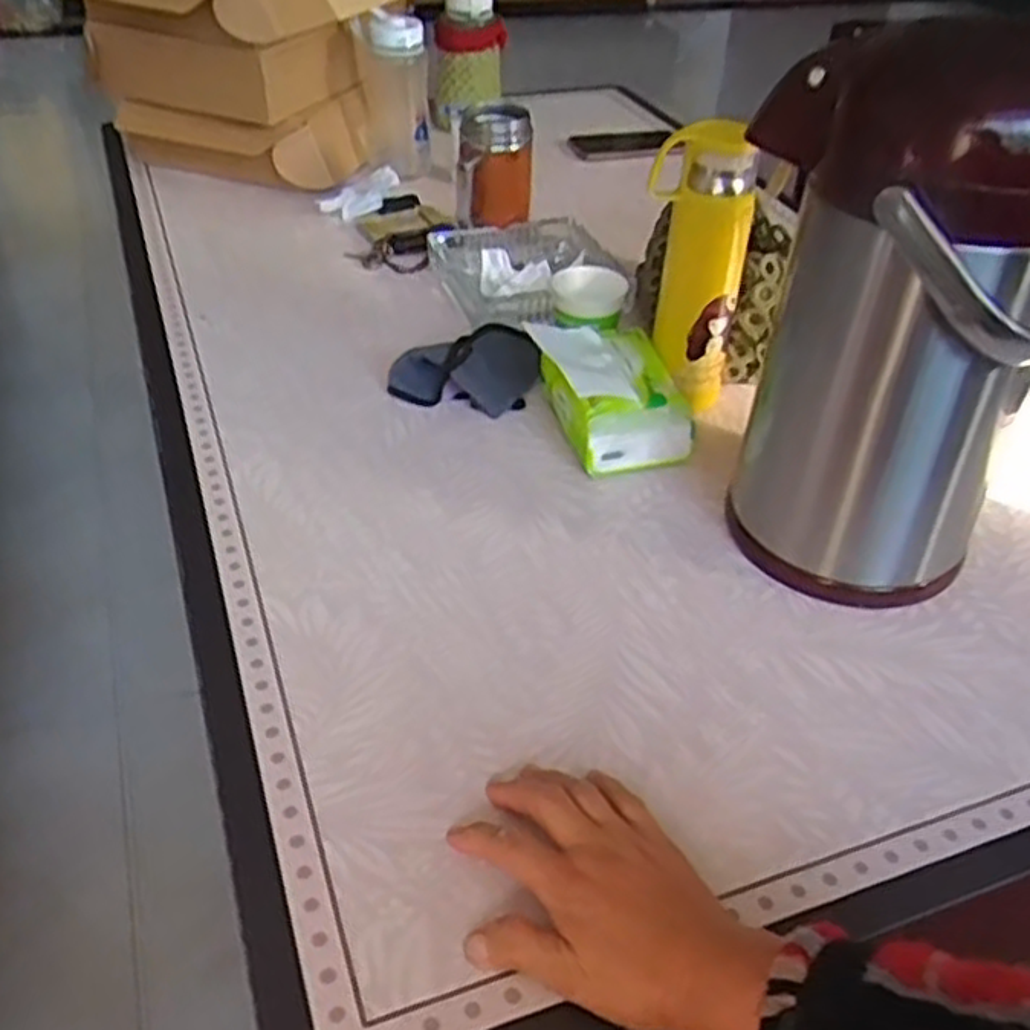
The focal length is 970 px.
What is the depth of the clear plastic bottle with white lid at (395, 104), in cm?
138.3
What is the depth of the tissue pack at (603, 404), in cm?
87.8
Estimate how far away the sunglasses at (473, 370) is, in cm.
92.0
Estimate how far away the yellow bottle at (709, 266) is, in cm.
86.1
